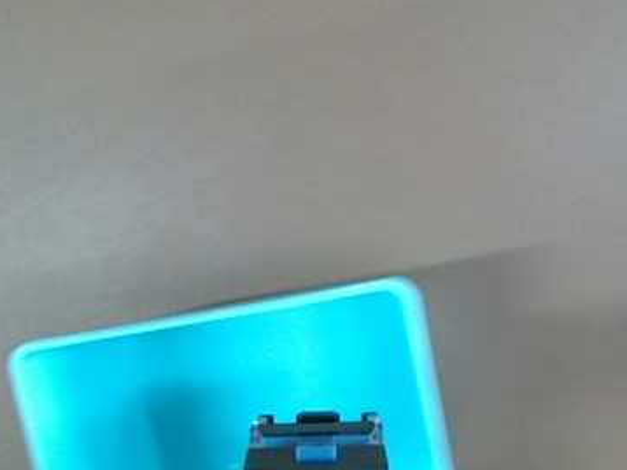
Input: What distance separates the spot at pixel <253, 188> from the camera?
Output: 295 mm
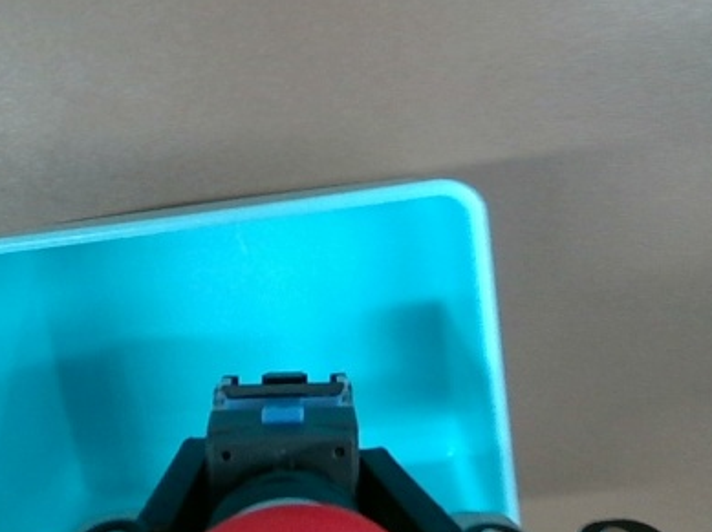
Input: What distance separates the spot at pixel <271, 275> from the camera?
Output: 223 mm
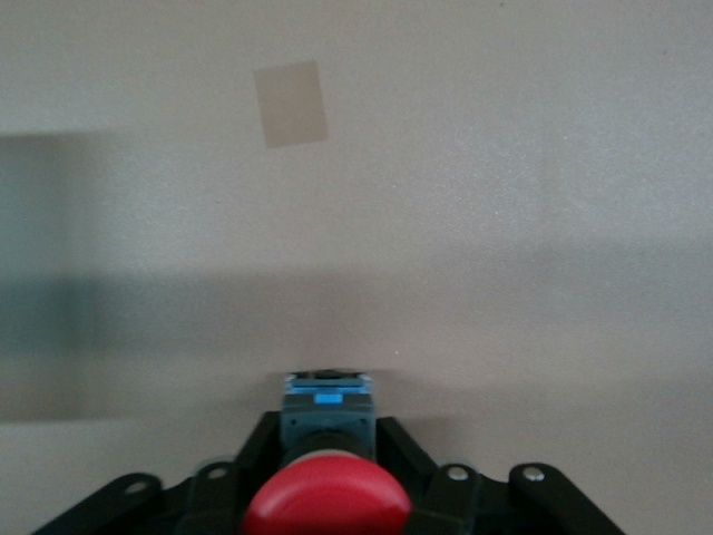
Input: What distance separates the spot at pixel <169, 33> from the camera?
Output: 161 mm
